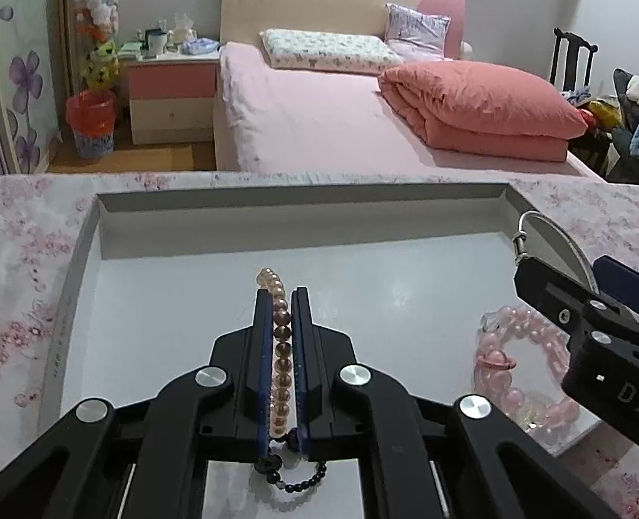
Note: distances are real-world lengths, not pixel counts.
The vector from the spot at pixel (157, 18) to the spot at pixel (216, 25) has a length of 1.1 feet.
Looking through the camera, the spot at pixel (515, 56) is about 7.6 feet away.
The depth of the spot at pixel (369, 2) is 5.9 feet.
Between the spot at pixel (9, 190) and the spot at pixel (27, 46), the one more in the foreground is the spot at pixel (9, 190).
